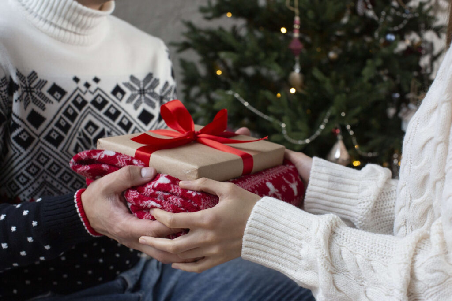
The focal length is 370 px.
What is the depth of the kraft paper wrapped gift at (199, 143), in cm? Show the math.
Endpoints: (101, 138), (266, 169)
Actual span ≈ 29.9 cm
Apparent span = √((266 - 101)² + (169 - 138)²) = 168 px
Depth = focal length × actual span / apparent span = 370 × 29.9 / 168 = 65.9 cm
